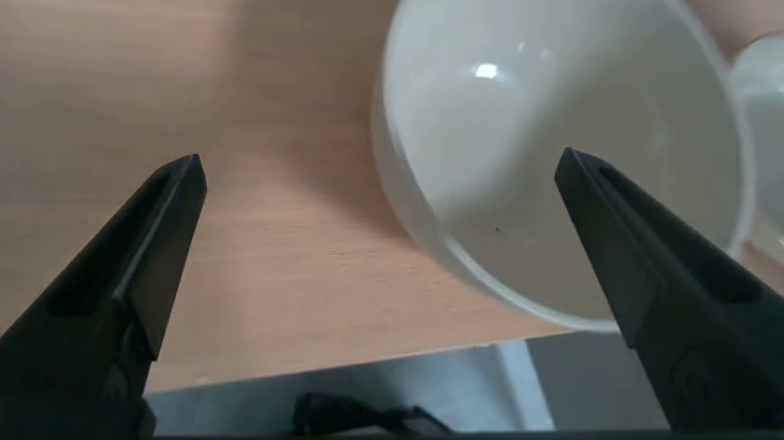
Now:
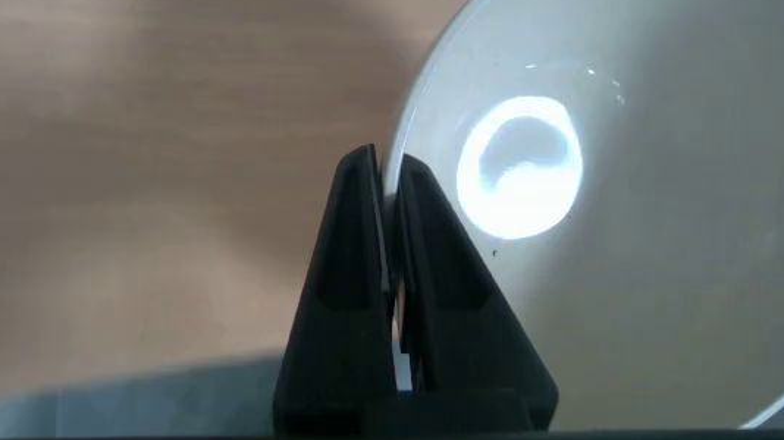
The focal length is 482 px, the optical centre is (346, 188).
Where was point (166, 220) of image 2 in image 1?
[209, 230]
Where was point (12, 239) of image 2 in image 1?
[50, 246]
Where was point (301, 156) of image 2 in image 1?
[349, 164]
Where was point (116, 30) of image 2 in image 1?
[160, 25]
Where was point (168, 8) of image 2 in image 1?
[213, 3]
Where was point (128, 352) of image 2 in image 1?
[168, 370]
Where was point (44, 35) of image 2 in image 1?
[86, 30]
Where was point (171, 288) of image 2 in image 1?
[213, 302]
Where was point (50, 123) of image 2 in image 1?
[91, 124]
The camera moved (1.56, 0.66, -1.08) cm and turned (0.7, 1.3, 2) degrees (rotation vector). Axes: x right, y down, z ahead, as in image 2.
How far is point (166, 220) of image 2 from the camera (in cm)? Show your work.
Same point in image 1: (209, 230)
Lens distortion: small
Corrected for the turn = (209, 230) rotated by (-0.7, -1.3, -2) degrees = (199, 241)
Shift in x = 199 - 166 = 33 px
Pixels from centre = 199 - 346 = -147 px
Depth = (focal length × move right - pixels from centre × move ahead) / shift = (482 × 1.56 - (-147) × (-1.08)) / 33 = (751.92 - 158.76) / 33 = 593.16 / 33 = 18.0 cm
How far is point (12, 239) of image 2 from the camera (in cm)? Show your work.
Same point in image 1: (50, 246)
Lens distortion: small
Corrected for the turn = (50, 246) rotated by (-0.7, -1.3, -2) degrees = (37, 264)
Shift in x = 37 - 12 = 25 px
Pixels from centre = 37 - 346 = -309 px
Depth = (focal length × move right - pixels from centre × move ahead) / shift = (482 × 1.56 - (-309) × (-1.08)) / 25 = (751.92 - 333.72) / 25 = 418.2 / 25 = 16.7 cm
